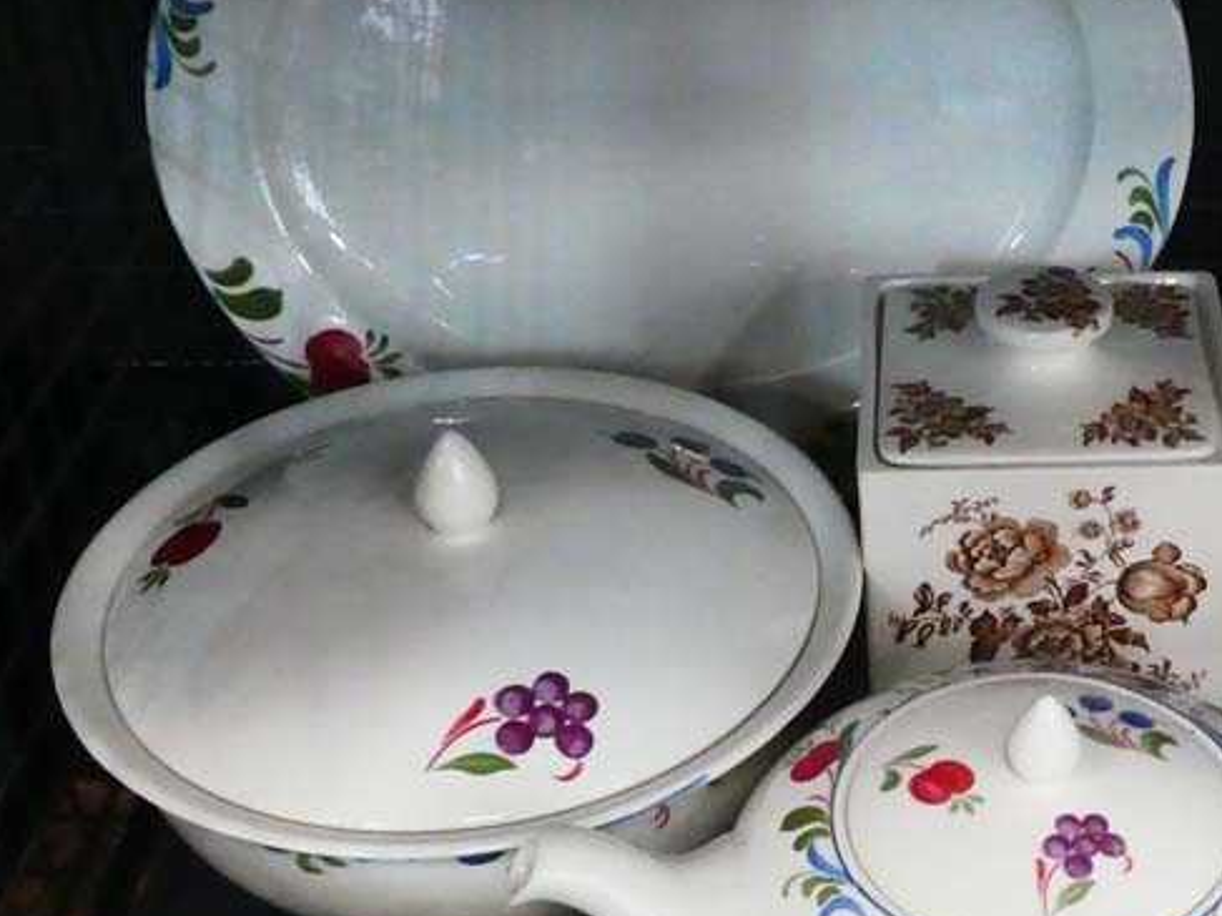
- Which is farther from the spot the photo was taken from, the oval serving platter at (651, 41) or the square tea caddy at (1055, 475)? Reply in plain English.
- Comparing the oval serving platter at (651, 41) with the square tea caddy at (1055, 475), the object at greater depth is the oval serving platter.
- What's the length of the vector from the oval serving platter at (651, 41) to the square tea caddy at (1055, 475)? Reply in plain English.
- Going straight from the oval serving platter at (651, 41) to the square tea caddy at (1055, 475) covers 22.3 centimeters.
